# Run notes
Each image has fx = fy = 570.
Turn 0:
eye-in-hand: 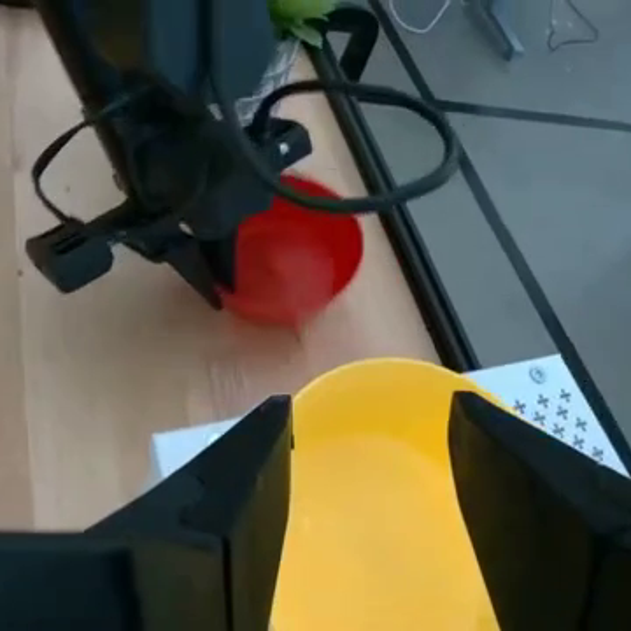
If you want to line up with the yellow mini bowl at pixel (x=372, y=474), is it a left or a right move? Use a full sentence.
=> Horizontally, the yellow mini bowl at pixel (x=372, y=474) is offset from the gripper to the right.
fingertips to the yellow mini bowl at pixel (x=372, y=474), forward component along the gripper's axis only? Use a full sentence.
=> The forward distance from the fingertips along the gripper's axis to the yellow mini bowl at pixel (x=372, y=474) is 94 mm.
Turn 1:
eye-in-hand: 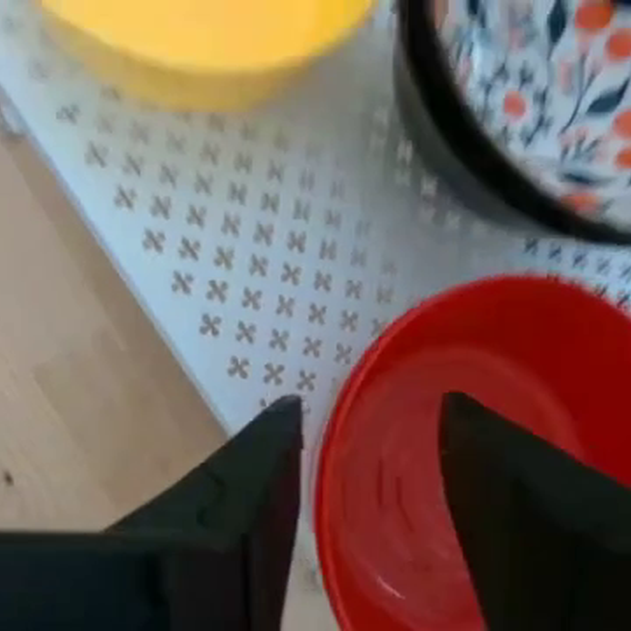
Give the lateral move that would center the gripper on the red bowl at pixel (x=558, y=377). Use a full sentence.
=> The arm's lateral step to align the jaws with the red bowl at pixel (x=558, y=377) is 71 mm right.
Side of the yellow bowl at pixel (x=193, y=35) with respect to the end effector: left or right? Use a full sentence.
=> With respect to the fingers, the yellow bowl at pixel (x=193, y=35) is located on the left.
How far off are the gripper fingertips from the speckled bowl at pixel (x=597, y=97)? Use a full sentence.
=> Measured from the fingertips, the speckled bowl at pixel (x=597, y=97) is 160 mm away.
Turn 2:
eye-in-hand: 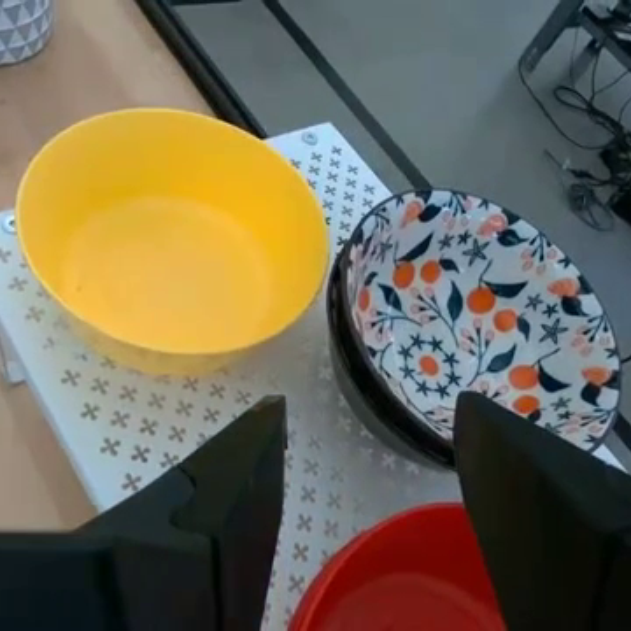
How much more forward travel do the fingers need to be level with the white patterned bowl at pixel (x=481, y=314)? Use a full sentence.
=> Moving straight along its axis, the tool tip reaches the level of the white patterned bowl at pixel (x=481, y=314) after 150 mm.
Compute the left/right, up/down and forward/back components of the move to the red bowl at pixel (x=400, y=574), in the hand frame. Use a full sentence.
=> Measured from the fingertips in the gripper frame, the red bowl at pixel (x=400, y=574) lies 22 mm right, 105 mm down and 67 mm forward.
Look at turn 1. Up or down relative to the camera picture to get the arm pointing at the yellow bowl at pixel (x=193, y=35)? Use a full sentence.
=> In my own camera frame, to point at the yellow bowl at pixel (x=193, y=35) I have to go up.
